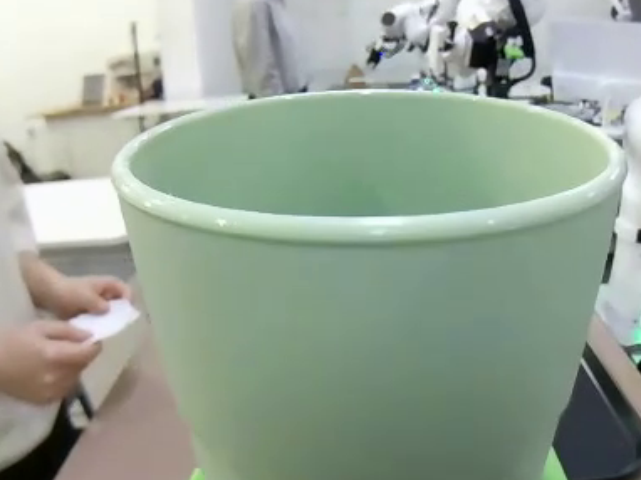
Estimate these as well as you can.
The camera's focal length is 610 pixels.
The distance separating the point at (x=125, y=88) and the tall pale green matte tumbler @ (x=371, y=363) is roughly 504.3 cm.
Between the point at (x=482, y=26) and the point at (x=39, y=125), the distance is 453.5 cm.
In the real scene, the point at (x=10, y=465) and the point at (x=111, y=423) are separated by 17.4 cm, point to point.
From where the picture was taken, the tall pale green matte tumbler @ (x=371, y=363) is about 6.8 cm away.
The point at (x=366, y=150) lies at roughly 13.1 cm from the camera.
